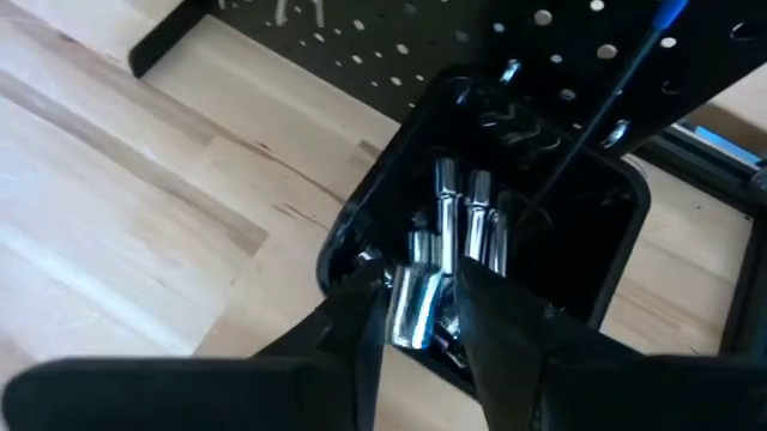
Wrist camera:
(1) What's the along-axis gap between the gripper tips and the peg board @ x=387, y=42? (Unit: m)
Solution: 0.118 meters or so.
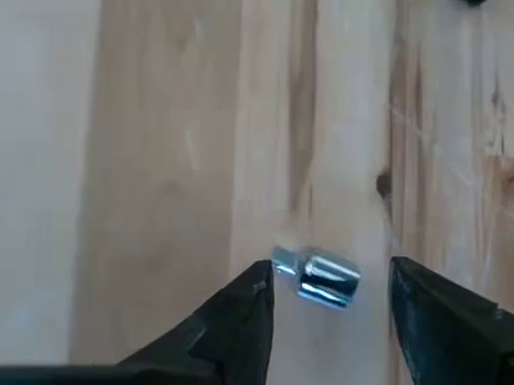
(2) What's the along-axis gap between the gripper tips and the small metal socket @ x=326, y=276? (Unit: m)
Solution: 0.006 meters or so.
